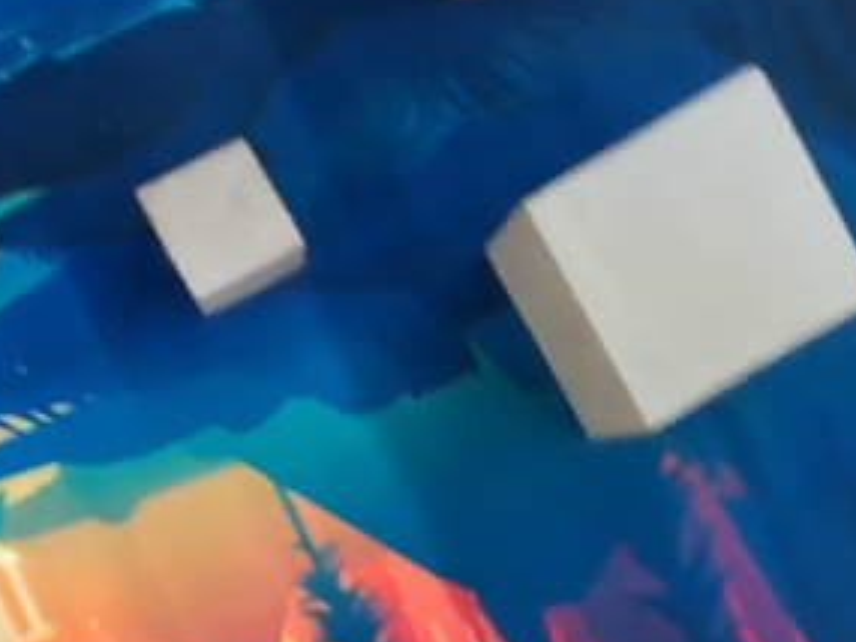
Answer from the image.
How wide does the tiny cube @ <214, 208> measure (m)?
0.029 m.
